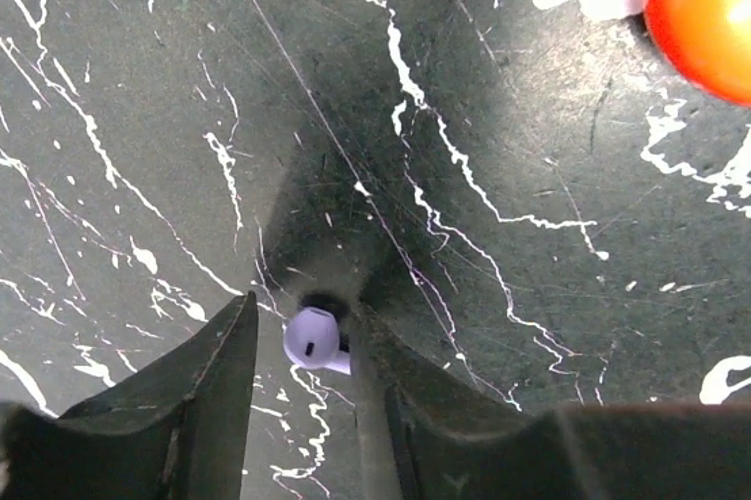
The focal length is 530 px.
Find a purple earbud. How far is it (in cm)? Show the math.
Position in the image: (312, 338)
Edges: (315, 367), (323, 311)
Size in the image = √((323 − 315)² + (367 − 311)²) = 57 px
True size ≈ 1.6 cm
Depth = focal length × true size ÷ size in the image = 530 × 1.6 ÷ 57 = 14.9 cm
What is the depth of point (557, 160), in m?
0.115
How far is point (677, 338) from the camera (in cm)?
13.2
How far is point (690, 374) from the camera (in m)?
0.137
